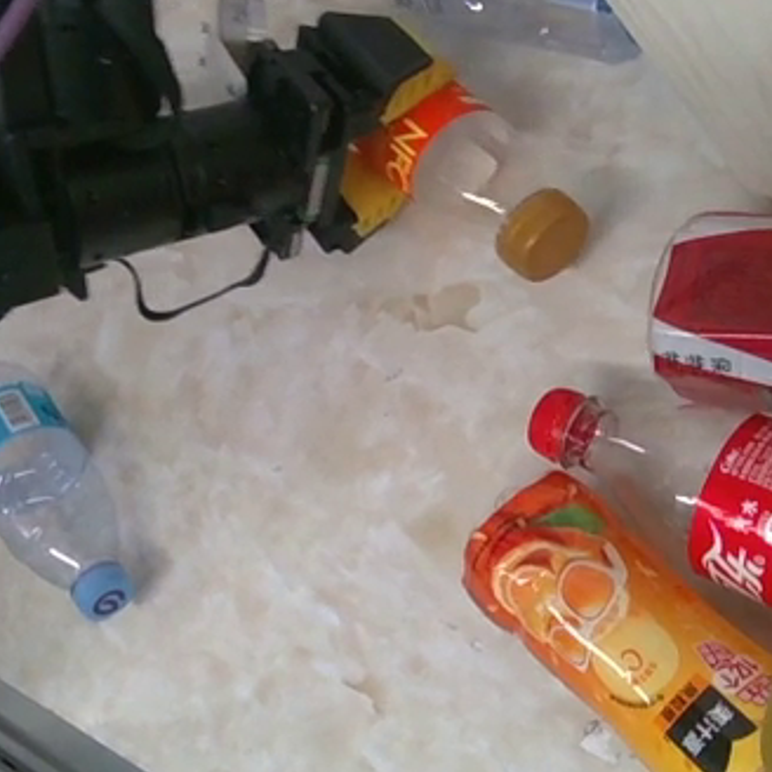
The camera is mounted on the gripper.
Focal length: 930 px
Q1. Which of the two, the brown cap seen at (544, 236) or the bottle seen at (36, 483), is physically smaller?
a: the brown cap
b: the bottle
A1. a

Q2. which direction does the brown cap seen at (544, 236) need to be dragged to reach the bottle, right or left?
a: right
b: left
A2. b

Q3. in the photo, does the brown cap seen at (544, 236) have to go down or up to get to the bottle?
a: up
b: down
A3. b

